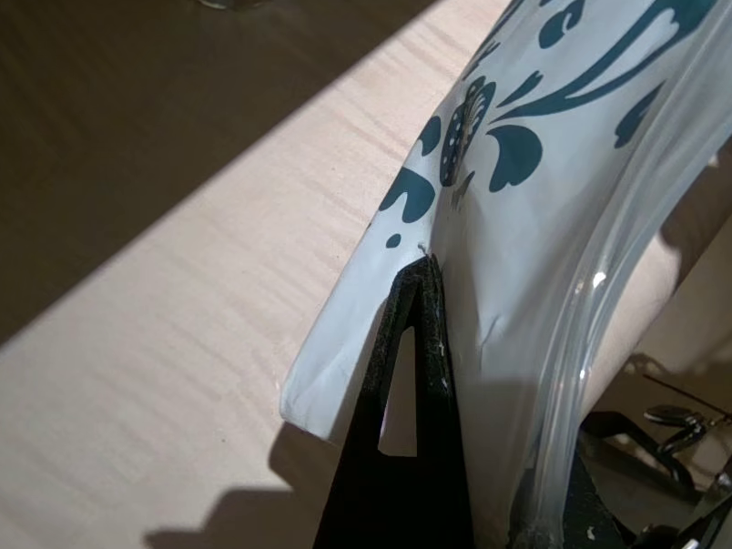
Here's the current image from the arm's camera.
The camera is separated from the spot at column 50, row 471 by 23 cm.
When the spot at column 66, row 62 and the spot at column 238, row 377 are compared by distance to the camera, the closer is the spot at column 238, row 377.
The distance between the camera and the spot at column 626, row 442 comes out to 84 cm.
